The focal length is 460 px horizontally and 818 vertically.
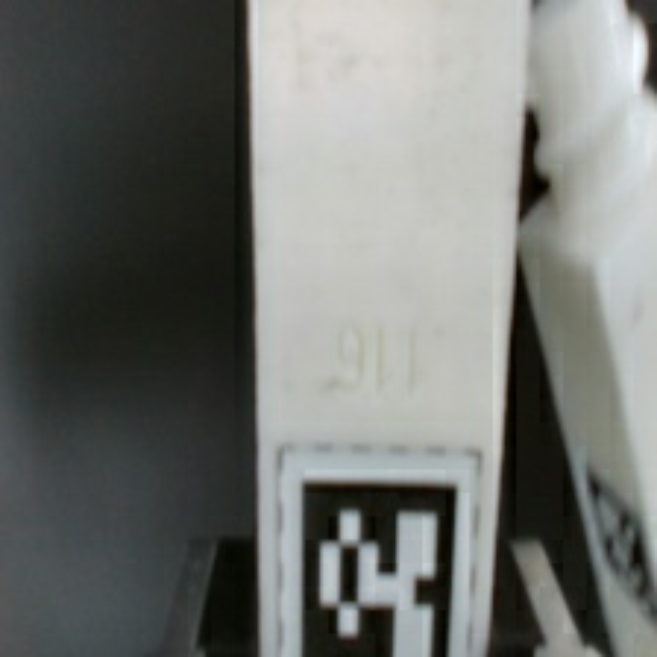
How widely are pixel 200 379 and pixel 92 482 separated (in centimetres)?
3.0

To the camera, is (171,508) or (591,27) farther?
(171,508)

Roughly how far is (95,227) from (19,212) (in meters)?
0.016

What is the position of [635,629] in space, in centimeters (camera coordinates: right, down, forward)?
(8.3, 4.7, 12.6)

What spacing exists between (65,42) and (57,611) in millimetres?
77

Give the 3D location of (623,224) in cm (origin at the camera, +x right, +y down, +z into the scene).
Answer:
(5.8, -1.1, 9.3)

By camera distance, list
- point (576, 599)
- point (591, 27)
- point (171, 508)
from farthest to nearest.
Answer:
point (576, 599) > point (171, 508) > point (591, 27)

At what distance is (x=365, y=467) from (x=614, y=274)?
0.064 m

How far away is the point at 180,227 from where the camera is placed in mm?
109

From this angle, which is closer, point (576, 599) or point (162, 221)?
point (162, 221)

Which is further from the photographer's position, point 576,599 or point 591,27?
point 576,599

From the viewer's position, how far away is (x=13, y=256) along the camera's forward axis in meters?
0.104

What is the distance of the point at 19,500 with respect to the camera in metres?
0.112

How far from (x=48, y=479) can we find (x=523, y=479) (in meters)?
0.124

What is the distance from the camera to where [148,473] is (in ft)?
0.379

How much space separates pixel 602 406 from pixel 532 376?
0.074 feet

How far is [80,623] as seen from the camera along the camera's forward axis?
118 millimetres

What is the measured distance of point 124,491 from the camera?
115 millimetres

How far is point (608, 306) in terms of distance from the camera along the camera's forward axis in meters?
0.094

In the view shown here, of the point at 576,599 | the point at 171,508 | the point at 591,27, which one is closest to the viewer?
the point at 591,27

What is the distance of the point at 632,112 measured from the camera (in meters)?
0.095

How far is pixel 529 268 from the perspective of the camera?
0.390 feet

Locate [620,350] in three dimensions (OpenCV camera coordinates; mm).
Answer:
(59, 3, 96)
